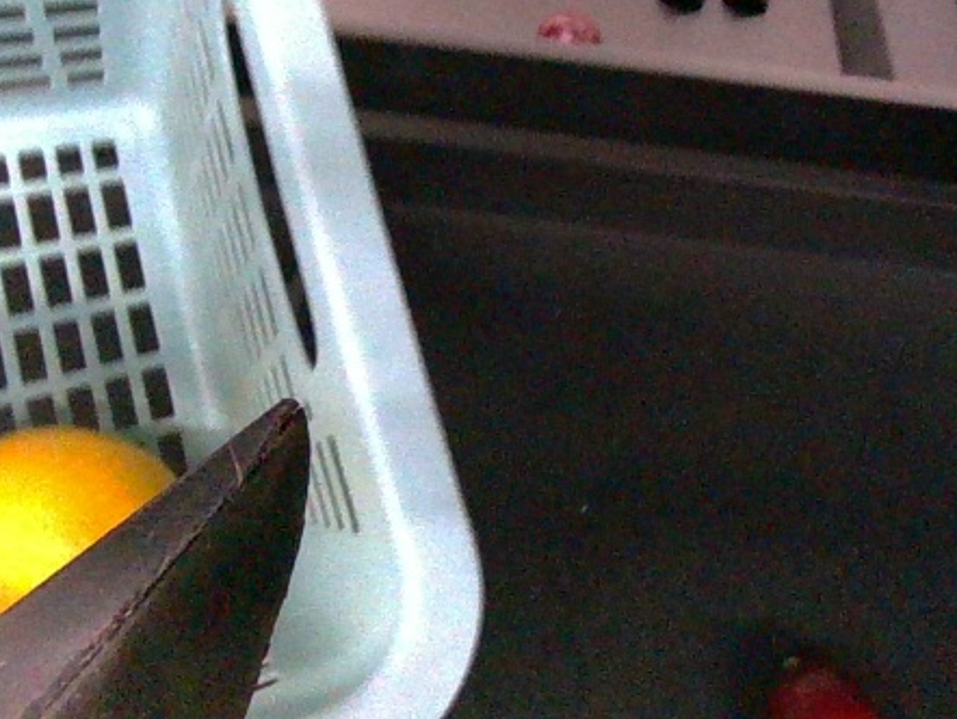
Input: For alignment with the basket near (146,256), would you move the gripper left or right?
Output: Left
